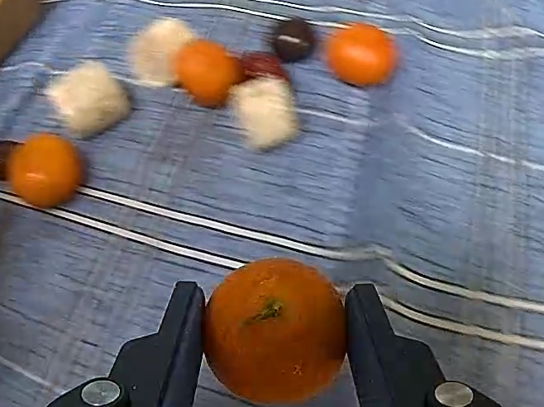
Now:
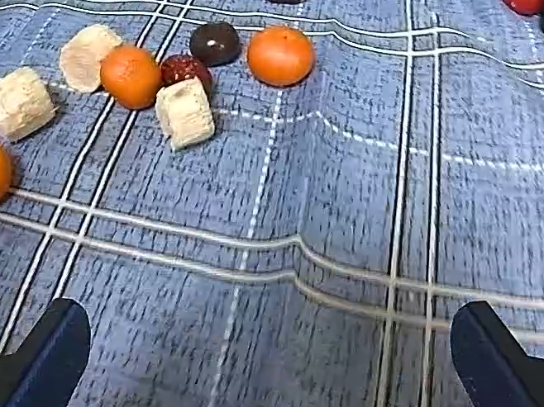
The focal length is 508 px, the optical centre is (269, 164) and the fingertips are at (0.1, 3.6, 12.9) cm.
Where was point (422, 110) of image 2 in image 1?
[504, 114]
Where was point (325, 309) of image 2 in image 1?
[407, 324]
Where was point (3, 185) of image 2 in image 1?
[71, 183]
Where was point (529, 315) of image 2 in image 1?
out of view
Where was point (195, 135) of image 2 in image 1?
[272, 136]
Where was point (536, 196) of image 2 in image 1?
out of view
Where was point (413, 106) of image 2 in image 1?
[494, 110]
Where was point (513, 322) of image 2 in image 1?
out of view
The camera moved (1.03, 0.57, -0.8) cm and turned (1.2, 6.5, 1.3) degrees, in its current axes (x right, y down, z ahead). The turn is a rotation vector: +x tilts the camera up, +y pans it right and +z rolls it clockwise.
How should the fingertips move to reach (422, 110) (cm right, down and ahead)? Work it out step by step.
In image 1: (504, 114)
Lens distortion: too large to triangulate
Estimated depth ≈ 25.2 cm
Right of the camera ≈ 7.9 cm
Down from the camera ≈ -2.8 cm
Offset = (right, down, depth) - fingertips = (7.9, -2.8, 25.2) - (0.1, 3.6, 12.9) = (7.8, -6.4, 12.3) cm
Between the fingers? no
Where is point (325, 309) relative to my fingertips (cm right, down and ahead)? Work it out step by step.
In image 1: (407, 324)
Lens distortion: too large to triangulate
Estimated depth ≈ 18.6 cm
Right of the camera ≈ 2.1 cm
Down from the camera ≈ 5.5 cm
Offset = (right, down, depth) - fingertips = (2.1, 5.5, 18.6) - (0.1, 3.6, 12.9) = (2.0, 1.9, 5.7) cm
Between the fingers? no
